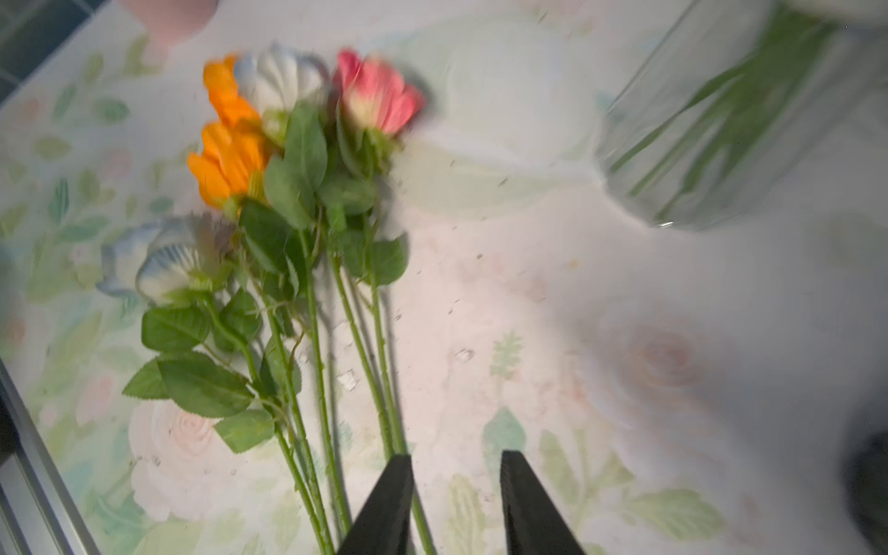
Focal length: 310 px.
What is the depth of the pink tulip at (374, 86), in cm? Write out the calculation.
Actual size ≈ 4.6 cm
Edge pixels: (348, 115), (392, 67)
Size in the image = √((392 - 348)² + (115 - 67)²) = 65 px
Distance = focal length · actual size / size in the image = 310 · 4.6 / 65 = 21.9 cm
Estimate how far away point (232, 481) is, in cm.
24.3
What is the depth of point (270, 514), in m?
0.23
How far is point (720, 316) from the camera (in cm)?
22.6
